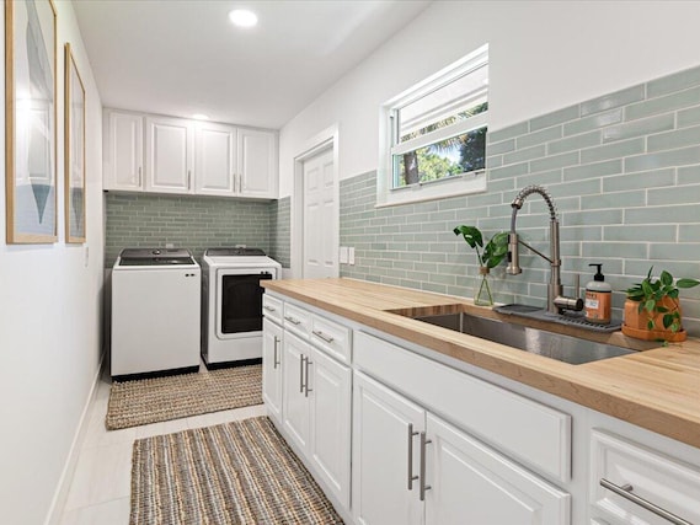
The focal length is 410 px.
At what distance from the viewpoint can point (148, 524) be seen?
1.64 meters

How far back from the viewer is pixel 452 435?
1046 millimetres

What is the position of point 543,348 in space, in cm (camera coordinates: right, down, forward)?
(66, 29, 140)

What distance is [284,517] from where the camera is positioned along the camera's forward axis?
1.70m

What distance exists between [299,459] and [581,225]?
1.72 meters

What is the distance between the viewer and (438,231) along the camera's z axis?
2.06 metres

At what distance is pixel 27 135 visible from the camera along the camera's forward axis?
1.21 metres

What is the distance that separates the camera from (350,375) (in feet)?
5.11

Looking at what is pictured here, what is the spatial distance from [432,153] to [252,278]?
2.20 meters

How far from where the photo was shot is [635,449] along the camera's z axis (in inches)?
26.0

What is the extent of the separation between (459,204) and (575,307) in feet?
2.49

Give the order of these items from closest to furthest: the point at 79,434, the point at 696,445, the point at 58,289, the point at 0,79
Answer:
1. the point at 696,445
2. the point at 0,79
3. the point at 58,289
4. the point at 79,434

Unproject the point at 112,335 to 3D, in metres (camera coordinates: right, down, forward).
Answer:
(-1.93, 0.59, 3.30)

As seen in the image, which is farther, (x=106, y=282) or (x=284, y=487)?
(x=106, y=282)

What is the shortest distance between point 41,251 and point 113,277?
2.05 metres

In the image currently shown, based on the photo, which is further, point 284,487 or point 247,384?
point 247,384

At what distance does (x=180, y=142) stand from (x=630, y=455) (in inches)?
163

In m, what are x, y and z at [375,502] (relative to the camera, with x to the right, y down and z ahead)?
(0.09, 0.80, 1.38)

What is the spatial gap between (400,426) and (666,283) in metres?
0.82

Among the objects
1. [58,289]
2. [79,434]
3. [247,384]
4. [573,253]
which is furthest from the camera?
[247,384]

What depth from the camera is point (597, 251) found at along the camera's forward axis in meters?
1.35

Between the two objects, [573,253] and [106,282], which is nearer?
[573,253]

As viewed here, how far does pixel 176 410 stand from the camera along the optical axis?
277 centimetres
